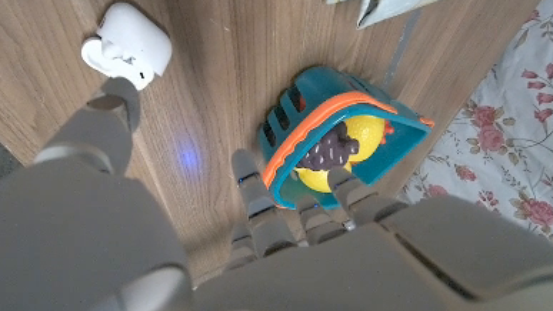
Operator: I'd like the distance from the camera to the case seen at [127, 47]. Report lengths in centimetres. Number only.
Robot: 23.2
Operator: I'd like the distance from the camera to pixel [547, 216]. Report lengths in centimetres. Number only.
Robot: 68.4
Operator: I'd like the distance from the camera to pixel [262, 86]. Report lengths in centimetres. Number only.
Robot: 37.4
